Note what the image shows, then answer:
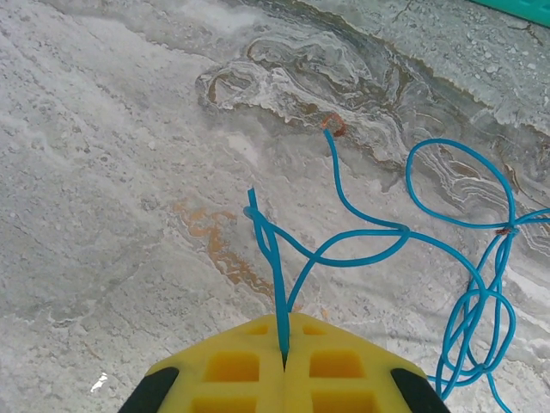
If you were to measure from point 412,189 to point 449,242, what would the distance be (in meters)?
0.030

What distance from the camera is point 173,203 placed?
0.147 m

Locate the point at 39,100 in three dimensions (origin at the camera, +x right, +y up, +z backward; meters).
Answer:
(-0.105, 0.046, -0.145)

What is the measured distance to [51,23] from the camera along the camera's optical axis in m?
0.149

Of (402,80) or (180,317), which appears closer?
(180,317)

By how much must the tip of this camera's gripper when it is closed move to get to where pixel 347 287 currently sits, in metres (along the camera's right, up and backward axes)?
(0.029, -0.001, -0.058)

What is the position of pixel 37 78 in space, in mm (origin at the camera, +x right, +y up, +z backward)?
(-106, 56, -146)

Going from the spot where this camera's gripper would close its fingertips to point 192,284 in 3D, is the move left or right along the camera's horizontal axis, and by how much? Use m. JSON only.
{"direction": "left", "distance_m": 0.039}

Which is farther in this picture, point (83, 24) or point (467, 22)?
point (467, 22)

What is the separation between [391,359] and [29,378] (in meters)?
0.145

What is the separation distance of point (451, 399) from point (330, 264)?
83mm

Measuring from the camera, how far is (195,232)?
5.78 inches

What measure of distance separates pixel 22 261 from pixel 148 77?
0.095 meters

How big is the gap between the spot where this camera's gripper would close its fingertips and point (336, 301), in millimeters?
63

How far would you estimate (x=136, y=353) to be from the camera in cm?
13.9

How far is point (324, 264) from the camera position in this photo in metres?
0.151

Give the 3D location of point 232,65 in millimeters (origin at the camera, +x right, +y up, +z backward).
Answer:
(-22, 65, -156)

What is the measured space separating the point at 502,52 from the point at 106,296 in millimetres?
223

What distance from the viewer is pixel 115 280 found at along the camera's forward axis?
0.464ft

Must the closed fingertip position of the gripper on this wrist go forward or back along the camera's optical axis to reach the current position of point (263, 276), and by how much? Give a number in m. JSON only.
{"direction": "forward", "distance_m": 0.055}

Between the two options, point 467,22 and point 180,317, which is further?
point 467,22

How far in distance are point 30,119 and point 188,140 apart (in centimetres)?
6.8

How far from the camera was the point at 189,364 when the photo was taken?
0.065m

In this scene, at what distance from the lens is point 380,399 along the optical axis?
56 millimetres

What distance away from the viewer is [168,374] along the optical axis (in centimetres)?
6.2
